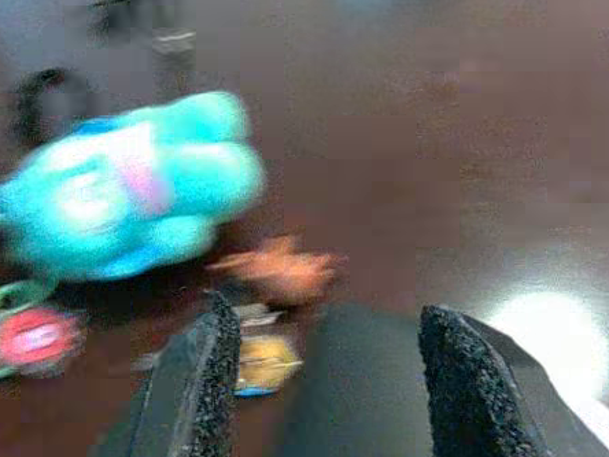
* **direct distance point <552, 253>–the plush located at <126, 201>:** 0.15 m.
* **sensor-to-point <552, 253> distance:** 0.20 m.
* **less depth (point <541, 454> vs point <332, 275>):** Point <541, 454>.
* **the plush located at <126, 201> camera distance:** 0.18 m.
